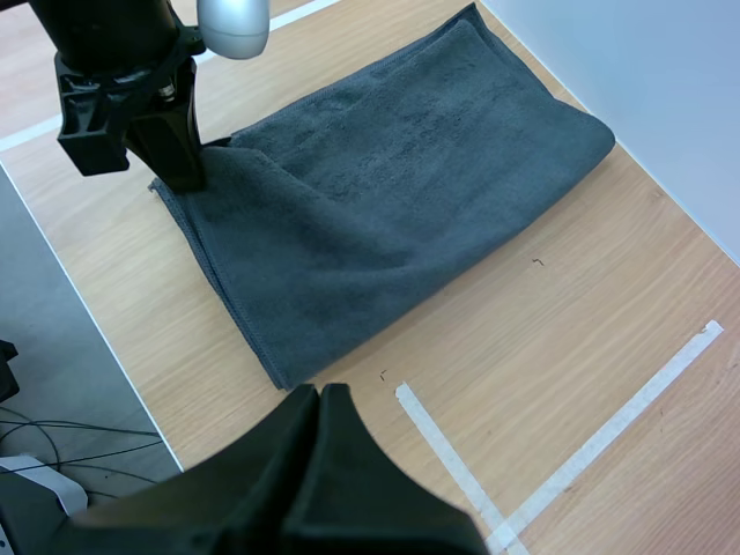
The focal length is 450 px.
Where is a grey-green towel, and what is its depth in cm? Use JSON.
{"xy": [340, 208], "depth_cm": 35.0}
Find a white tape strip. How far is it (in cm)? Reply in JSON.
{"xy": [567, 474], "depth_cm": 31.3}
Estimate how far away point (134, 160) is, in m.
0.350
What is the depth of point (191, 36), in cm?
22.9
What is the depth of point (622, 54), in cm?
36.5
